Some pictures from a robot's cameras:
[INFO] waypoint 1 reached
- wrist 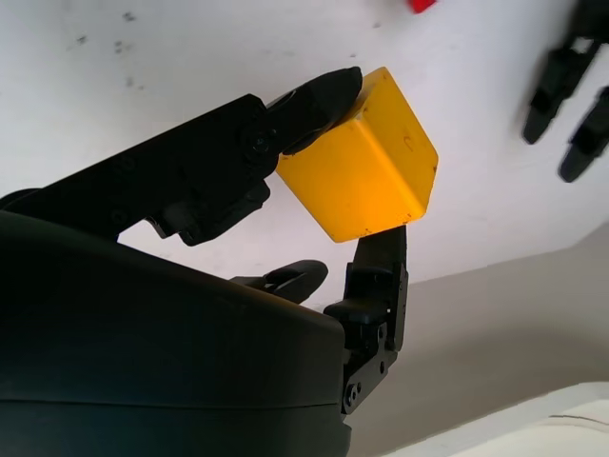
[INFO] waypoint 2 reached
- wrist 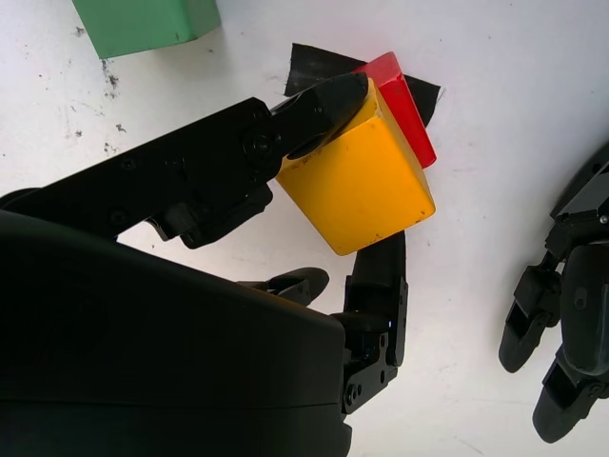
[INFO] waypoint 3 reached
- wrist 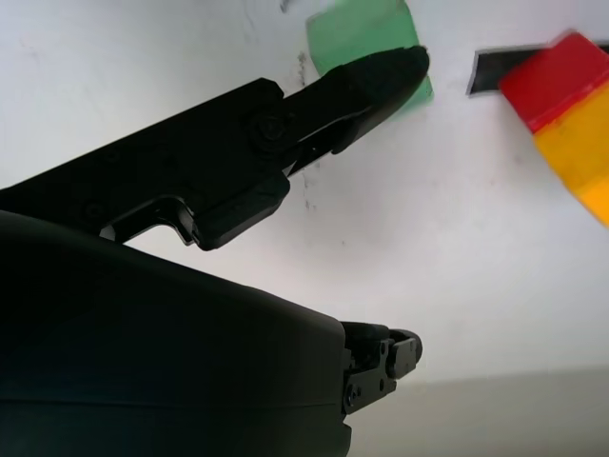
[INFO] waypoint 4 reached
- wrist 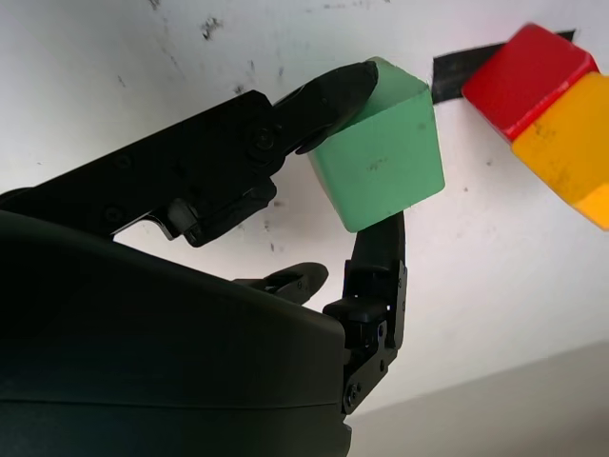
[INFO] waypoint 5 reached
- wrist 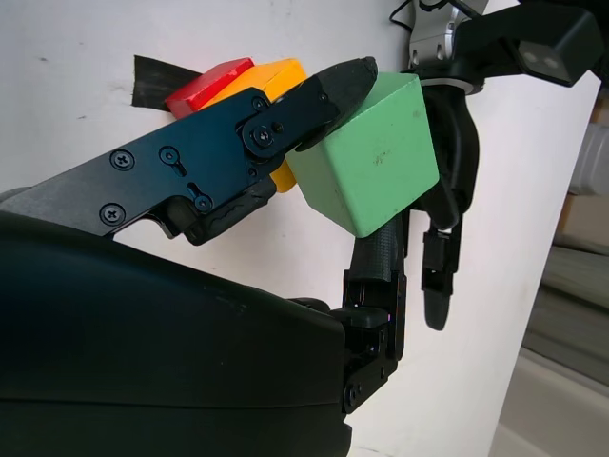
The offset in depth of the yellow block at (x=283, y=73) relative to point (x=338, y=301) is -7.9in.
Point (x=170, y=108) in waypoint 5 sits 9.3in from the camera.
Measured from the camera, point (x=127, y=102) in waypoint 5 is 8.9in away.
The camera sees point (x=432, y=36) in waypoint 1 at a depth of 10.9in.
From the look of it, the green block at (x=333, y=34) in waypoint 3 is 8.0in from the camera.
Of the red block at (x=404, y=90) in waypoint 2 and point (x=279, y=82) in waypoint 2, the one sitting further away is point (x=279, y=82) in waypoint 2.
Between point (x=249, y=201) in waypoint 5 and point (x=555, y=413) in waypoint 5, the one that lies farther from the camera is point (x=555, y=413) in waypoint 5.
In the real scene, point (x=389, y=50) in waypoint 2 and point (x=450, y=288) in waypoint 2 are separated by 7.4in, point to point.
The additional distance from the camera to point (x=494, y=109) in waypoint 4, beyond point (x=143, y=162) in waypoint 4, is 4.7in.
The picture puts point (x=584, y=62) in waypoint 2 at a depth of 7.9in.
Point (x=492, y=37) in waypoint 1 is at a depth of 11.6in.
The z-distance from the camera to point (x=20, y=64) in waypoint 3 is 8.2in.
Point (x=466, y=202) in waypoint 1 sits 20.0in from the camera.
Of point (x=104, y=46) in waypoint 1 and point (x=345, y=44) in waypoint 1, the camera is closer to point (x=104, y=46) in waypoint 1.
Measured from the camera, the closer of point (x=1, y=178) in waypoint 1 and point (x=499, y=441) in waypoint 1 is point (x=1, y=178) in waypoint 1.
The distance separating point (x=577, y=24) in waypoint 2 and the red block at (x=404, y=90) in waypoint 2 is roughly 4.2in.
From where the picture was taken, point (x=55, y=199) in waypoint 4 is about 2.6in away.
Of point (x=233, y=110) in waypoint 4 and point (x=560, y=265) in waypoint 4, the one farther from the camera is point (x=560, y=265) in waypoint 4.
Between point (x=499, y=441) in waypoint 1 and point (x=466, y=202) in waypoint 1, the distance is 18.8in.
